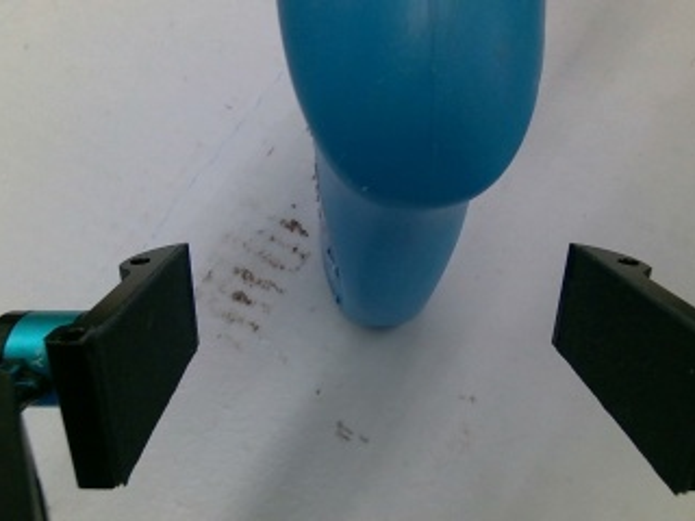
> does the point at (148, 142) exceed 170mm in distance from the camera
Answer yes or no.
Yes.
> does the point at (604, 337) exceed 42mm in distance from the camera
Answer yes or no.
Yes.
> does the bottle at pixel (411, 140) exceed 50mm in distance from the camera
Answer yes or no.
Yes.
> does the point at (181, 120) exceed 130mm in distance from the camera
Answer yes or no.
Yes.
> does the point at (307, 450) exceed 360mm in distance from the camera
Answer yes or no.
No.
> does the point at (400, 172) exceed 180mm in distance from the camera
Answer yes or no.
No.
